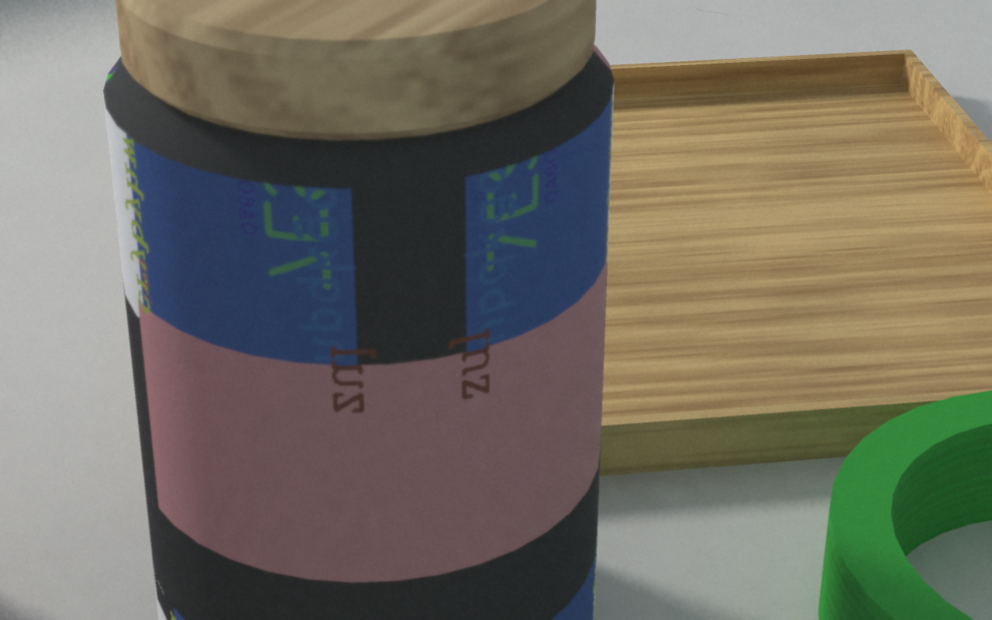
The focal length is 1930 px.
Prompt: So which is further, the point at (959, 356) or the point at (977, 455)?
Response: The point at (959, 356)

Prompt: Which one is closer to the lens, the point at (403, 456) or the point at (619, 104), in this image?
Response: The point at (403, 456)

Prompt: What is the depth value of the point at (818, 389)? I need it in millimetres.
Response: Around 427 mm

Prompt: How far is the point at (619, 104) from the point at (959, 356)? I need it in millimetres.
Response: Around 158 mm

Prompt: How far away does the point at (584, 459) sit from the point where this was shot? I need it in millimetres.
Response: Around 320 mm

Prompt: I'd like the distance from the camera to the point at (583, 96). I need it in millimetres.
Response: Around 290 mm

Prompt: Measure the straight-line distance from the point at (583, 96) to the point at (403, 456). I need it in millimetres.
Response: Around 61 mm

